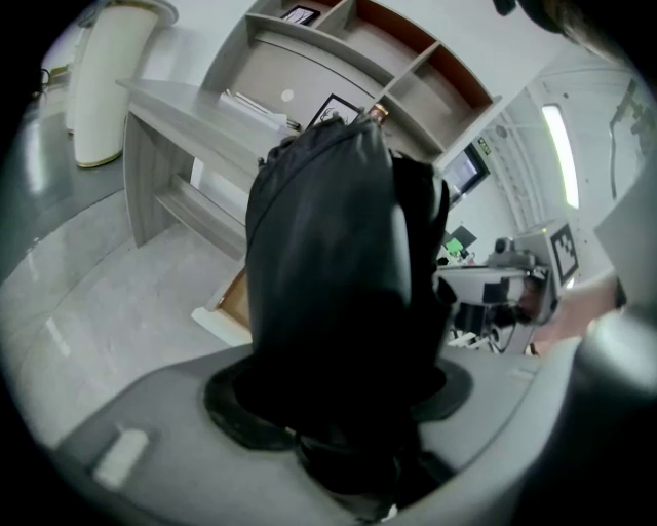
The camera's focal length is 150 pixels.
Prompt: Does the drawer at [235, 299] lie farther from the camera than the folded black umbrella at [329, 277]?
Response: Yep.

